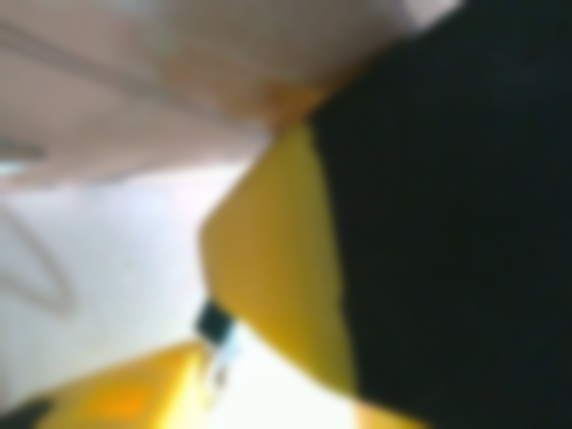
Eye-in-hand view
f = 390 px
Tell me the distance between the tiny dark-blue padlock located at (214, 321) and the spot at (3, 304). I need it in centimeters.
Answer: 4.3 cm
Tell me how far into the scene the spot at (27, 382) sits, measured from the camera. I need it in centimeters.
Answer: 7.8 cm
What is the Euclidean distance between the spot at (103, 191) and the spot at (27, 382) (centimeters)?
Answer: 4.7 cm
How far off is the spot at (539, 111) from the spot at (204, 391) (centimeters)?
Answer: 7.9 cm
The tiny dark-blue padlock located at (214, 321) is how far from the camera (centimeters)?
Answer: 8.2 cm
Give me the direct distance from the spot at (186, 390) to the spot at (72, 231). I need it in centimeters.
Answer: 5.0 cm
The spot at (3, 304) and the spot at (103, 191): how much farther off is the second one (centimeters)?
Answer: 2.4 cm
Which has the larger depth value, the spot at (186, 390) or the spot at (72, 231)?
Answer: the spot at (72, 231)
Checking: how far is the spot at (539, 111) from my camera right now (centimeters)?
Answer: 3.0 cm
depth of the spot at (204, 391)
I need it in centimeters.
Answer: 8.2 cm
